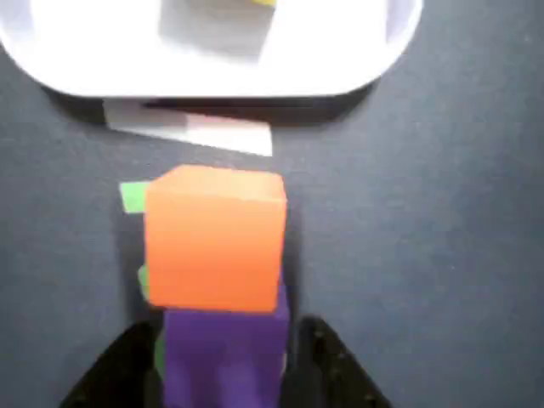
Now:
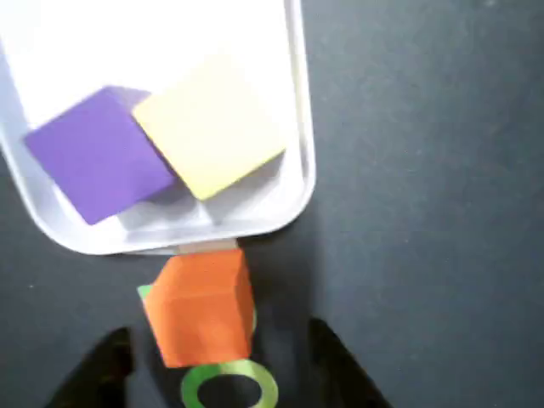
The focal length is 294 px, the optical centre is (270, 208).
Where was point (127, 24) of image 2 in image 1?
out of view
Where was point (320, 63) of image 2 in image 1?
out of view
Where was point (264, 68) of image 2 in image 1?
out of view
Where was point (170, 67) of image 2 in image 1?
out of view
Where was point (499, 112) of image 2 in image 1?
out of view
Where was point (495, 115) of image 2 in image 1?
out of view
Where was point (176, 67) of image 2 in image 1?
out of view
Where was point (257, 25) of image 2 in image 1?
out of view
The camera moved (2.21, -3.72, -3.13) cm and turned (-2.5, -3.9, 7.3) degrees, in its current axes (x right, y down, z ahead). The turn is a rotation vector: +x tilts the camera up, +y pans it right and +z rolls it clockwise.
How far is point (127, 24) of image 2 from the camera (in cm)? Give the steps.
Match in image 1: out of view, so can't triangulate
Depth ≈ 13.2 cm
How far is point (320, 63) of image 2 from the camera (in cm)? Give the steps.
Match in image 1: out of view, so can't triangulate
Depth ≈ 13.5 cm
